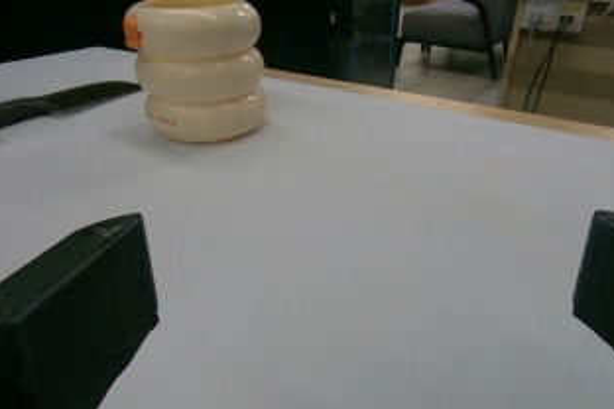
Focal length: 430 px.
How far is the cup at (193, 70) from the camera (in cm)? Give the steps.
Actual size: about 9.7 cm
Opposite edges: (137, 73), (263, 67)
Size in pixels = sqrt((263 - 137)^2 + (73 - 67)^2) = 126 px
Depth = focal length * actual size / size in pixels = 430 * 9.7 / 126 = 33.1 cm
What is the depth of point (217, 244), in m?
0.24
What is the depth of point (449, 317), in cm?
19.0
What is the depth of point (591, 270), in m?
0.09
